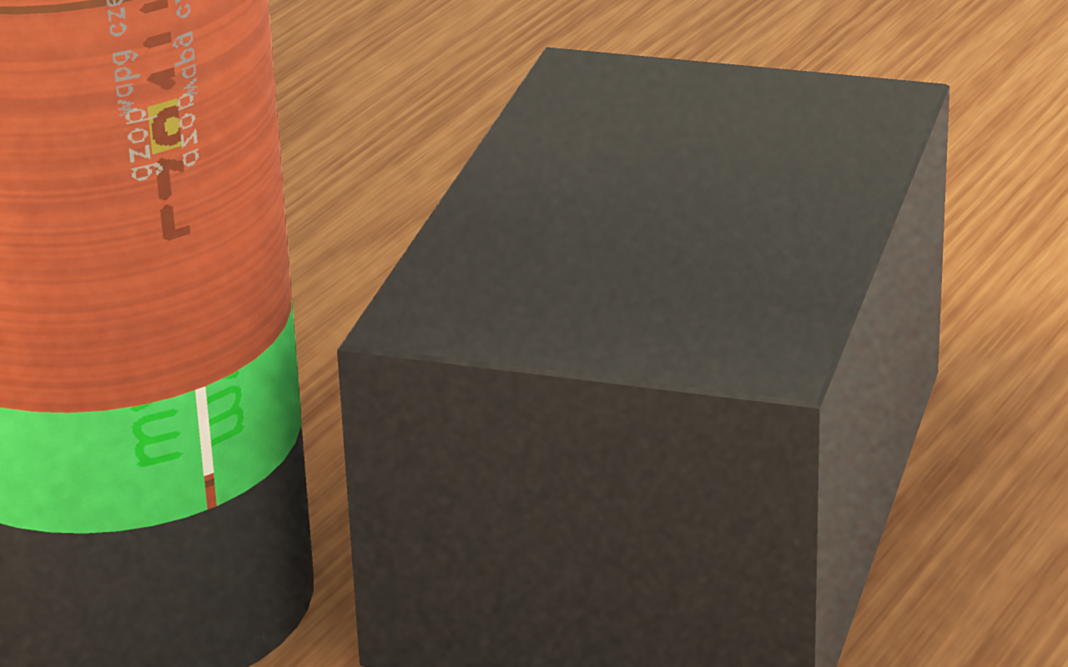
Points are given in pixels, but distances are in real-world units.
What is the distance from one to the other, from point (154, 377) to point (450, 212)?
0.080 m

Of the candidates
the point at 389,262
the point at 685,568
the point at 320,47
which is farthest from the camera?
the point at 320,47

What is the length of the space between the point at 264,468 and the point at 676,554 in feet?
0.274

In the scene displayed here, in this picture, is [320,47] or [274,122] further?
[320,47]

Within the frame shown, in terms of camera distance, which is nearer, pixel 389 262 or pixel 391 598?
pixel 391 598

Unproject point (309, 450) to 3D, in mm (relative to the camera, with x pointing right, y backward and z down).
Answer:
(-50, -675, 26)

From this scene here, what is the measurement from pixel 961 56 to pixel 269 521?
0.326 m

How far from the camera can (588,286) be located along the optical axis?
1.914 feet

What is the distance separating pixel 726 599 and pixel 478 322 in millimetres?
70

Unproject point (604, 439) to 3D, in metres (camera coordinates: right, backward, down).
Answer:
(0.013, -0.559, 0.020)

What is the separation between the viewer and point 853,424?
22.95 inches

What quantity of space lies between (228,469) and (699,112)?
13.8 cm

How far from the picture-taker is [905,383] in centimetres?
64.5

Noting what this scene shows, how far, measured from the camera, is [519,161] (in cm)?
63.2

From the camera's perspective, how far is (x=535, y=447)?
0.564m

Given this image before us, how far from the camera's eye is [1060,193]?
0.772 meters

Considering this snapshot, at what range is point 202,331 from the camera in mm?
563

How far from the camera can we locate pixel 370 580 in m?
0.591

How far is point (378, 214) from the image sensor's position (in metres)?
0.774

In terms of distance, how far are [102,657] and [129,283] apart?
3.25 inches

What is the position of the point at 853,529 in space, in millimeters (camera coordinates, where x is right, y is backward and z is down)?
(63, -598, 39)

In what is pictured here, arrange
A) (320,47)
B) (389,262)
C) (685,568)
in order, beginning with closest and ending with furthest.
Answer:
1. (685,568)
2. (389,262)
3. (320,47)
